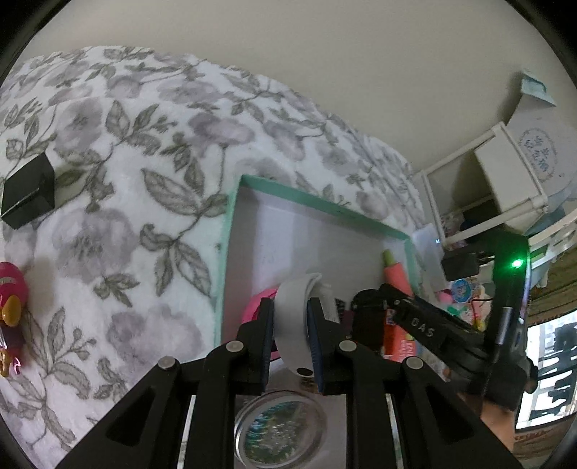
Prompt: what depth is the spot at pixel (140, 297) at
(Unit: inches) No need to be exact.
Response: 5 in

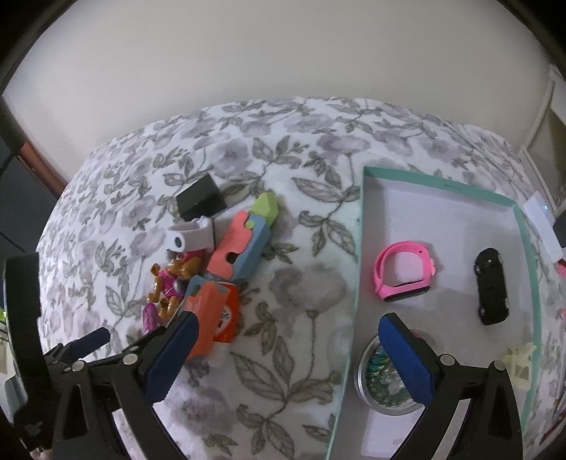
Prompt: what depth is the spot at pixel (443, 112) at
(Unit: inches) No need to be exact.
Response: 11 in

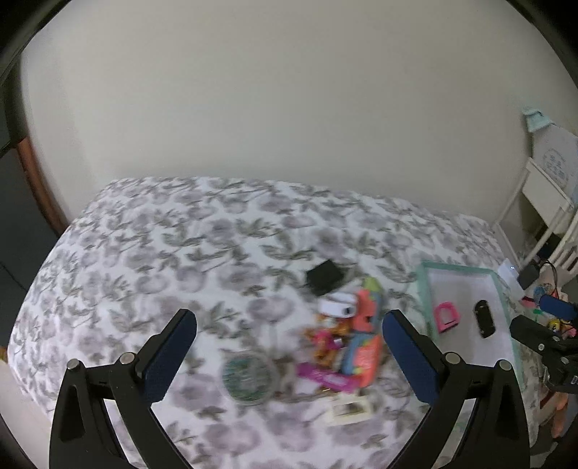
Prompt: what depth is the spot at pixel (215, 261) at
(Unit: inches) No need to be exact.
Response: 15 in

